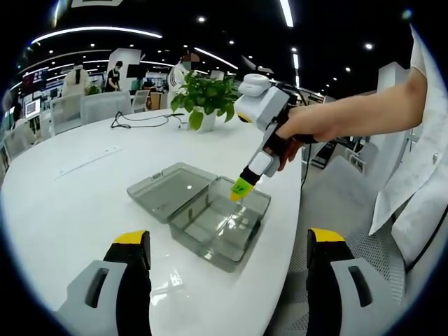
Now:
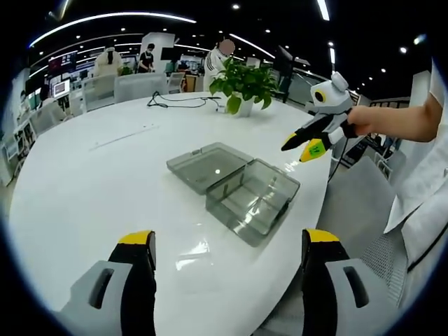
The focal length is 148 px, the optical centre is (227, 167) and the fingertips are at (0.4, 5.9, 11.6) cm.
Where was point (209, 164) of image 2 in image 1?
[171, 187]
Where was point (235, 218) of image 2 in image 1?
[203, 246]
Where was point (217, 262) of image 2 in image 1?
[193, 294]
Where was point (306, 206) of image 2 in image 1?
[281, 219]
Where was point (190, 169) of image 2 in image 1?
[151, 196]
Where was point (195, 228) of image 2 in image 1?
[163, 260]
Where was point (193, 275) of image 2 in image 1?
[171, 310]
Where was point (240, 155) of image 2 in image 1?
[203, 174]
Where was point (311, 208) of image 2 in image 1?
[285, 221]
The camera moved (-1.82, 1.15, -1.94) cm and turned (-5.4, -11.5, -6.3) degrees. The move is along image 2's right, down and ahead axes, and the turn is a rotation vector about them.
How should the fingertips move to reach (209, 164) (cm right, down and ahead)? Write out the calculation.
Match in image 1: (171, 187)
Lens distortion: small
Corrected for the turn = (171, 187) rotated by (5.4, 11.5, 6.3) degrees = (202, 168)
Disparity in x = 202 - 209 = -7 px, too small to triangulate
Depth by eye ≈ 32.0 cm
Right of the camera = (x - centre x) * depth / focal length = (209 - 227) * 32.0 / 148 = -3.9 cm
Down from the camera = (y - centre y) * depth / focal length = (164 - 167) * 32.0 / 148 = -0.6 cm
From the fingertips = (right, down, depth) - fingertips = (-3.9, -0.6, 32.0) - (0.4, 5.9, 11.6) = (-4.3, -6.5, 20.4) cm
Between the fingers? no
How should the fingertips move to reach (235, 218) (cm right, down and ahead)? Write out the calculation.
Match in image 1: (203, 246)
Lens distortion: too large to triangulate
Depth by eye ≈ 19.7 cm
Right of the camera ≈ 1.2 cm
Down from the camera ≈ 7.2 cm
From the fingertips = (right, down, depth) - fingertips = (1.2, 7.2, 19.7) - (0.4, 5.9, 11.6) = (0.8, 1.3, 8.1) cm
Between the fingers? no
